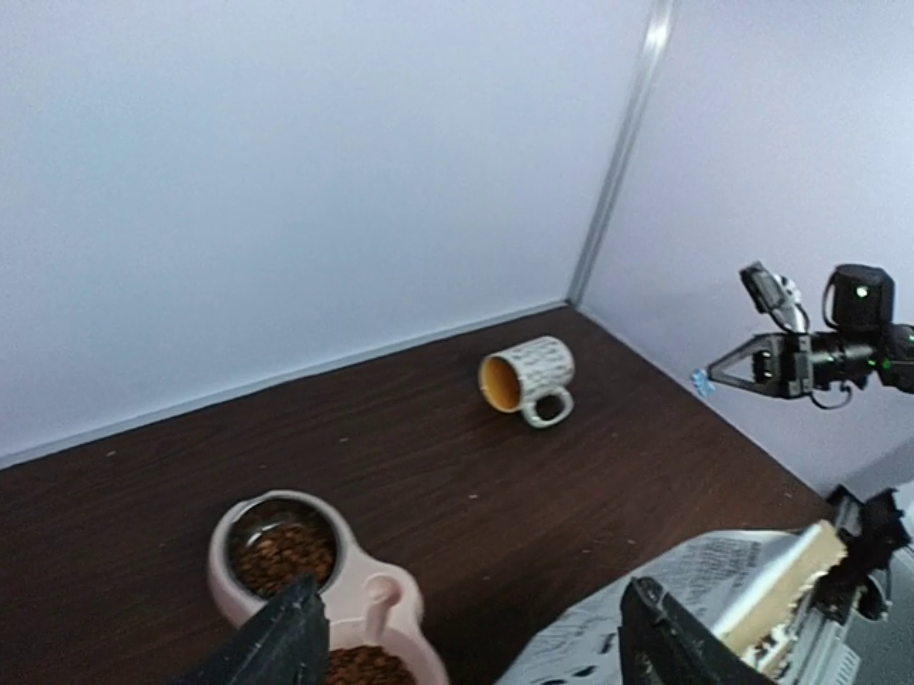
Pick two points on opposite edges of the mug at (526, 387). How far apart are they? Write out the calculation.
Actual size ~ 13.4 cm
Endpoints: (489, 400), (573, 372)
Apparent size = sqrt((573 - 489)**2 + (400 - 372)**2) = 89 px
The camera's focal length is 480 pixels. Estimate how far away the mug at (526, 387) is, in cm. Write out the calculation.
Depth = focal length * actual size / apparent size = 480 * 13.4 / 89 = 72.3 cm
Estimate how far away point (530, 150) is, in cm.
75.7
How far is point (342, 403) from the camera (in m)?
0.65
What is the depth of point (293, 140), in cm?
50.6
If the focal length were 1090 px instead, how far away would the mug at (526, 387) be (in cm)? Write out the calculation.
Depth = focal length * actual size / apparent size = 1090 * 13.4 / 89 = 164.1 cm
